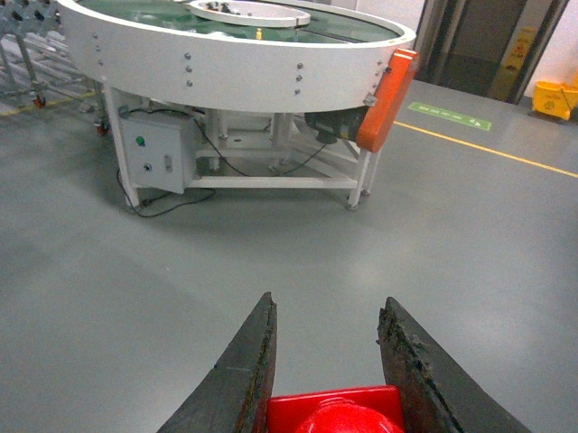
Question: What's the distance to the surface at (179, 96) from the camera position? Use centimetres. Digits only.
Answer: 130.0

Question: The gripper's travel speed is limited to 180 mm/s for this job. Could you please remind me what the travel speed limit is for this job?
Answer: 180 mm/s

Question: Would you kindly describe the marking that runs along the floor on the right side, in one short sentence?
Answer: It is a thin yellow line.

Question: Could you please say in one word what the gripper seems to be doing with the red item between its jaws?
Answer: Holding

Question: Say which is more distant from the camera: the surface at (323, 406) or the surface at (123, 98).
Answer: surface at (123, 98)

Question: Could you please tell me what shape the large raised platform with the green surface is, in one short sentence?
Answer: The platform is round.

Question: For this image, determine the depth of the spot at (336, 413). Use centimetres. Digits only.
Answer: 7.5

